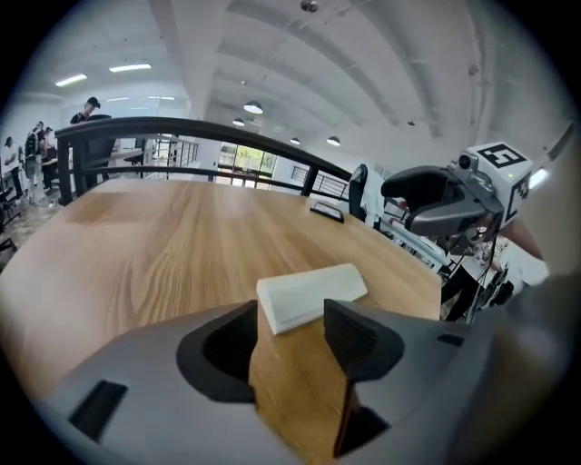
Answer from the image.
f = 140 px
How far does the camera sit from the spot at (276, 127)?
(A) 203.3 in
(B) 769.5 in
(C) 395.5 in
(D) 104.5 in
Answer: A
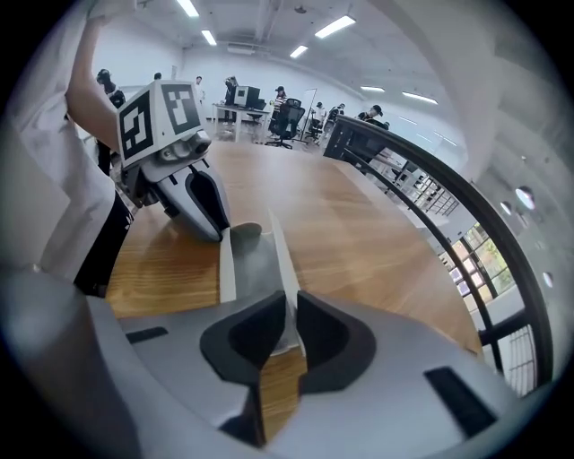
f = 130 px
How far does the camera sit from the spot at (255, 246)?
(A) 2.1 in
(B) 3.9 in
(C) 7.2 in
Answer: C
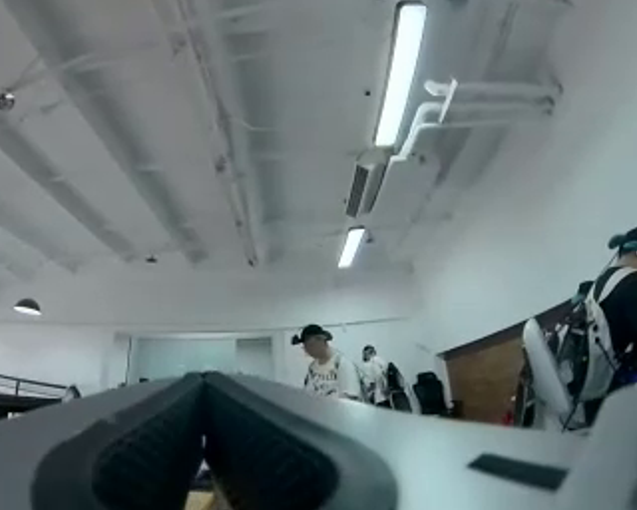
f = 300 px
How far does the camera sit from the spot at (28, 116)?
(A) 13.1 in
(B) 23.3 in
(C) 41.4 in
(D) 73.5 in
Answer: D
